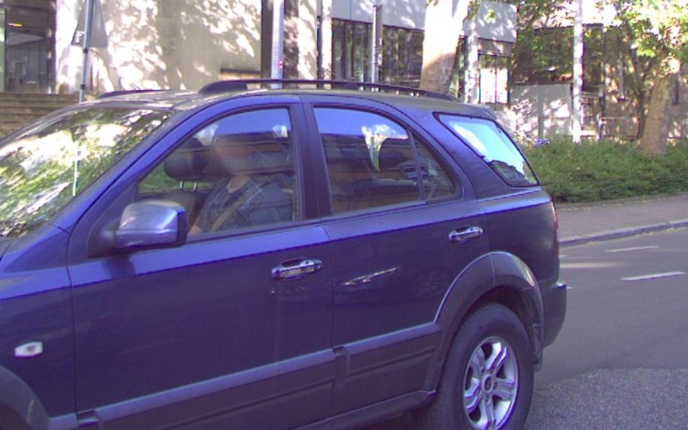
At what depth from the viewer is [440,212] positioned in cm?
368

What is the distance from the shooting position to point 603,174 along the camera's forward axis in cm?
1762

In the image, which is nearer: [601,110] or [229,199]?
[229,199]

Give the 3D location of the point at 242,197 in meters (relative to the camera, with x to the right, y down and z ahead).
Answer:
(-0.44, -0.07, 3.42)

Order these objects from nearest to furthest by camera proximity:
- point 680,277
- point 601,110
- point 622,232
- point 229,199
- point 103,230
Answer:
point 229,199
point 103,230
point 680,277
point 622,232
point 601,110

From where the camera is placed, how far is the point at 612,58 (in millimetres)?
44307

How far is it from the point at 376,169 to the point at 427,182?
0.95 feet

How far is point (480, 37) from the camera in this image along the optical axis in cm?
3605

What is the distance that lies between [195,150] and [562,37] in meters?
51.0

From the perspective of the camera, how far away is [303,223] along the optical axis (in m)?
4.51

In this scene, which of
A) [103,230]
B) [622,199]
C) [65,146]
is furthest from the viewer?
[622,199]

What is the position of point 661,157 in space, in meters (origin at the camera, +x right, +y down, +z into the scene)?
(7.46, -1.36, 20.04)

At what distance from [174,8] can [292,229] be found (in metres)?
15.4

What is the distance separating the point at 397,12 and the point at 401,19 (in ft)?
1.25

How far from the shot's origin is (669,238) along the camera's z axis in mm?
13063

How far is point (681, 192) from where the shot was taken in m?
19.7

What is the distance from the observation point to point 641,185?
18.6m

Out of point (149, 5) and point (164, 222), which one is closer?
point (164, 222)

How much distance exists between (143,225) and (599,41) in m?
43.5

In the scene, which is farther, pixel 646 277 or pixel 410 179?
pixel 646 277

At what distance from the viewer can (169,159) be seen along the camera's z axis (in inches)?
107

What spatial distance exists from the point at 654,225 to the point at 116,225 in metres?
12.0

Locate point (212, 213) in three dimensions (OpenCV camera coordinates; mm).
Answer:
(-571, -6, 3456)
